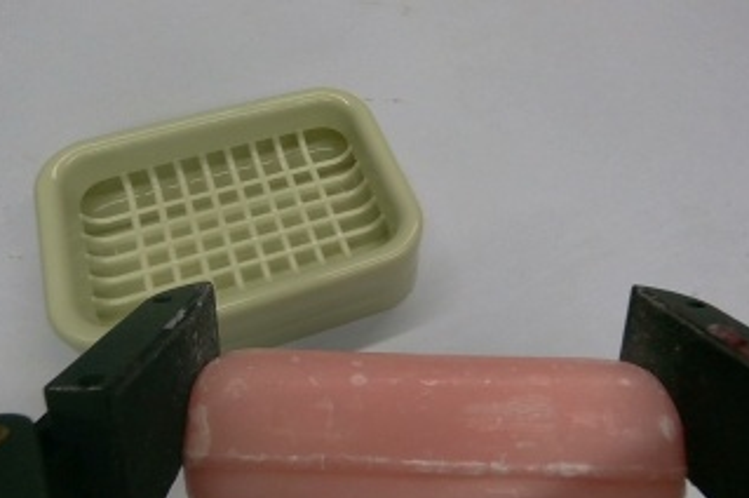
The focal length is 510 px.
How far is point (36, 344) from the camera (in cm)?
17.7
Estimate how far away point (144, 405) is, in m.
0.070
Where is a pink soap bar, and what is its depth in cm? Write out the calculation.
Location: (388, 447)
Opposite edges: (186, 440), (682, 455)
Apparent span = √((682 − 186)² + (455 − 440)²) = 496 px
Physical span ≈ 7.4 cm
Depth = focal length × physical span / apparent span = 510 × 7.4 / 496 = 7.6 cm
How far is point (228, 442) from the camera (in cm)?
7.5
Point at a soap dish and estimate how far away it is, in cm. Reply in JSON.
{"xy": [250, 198], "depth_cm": 19.1}
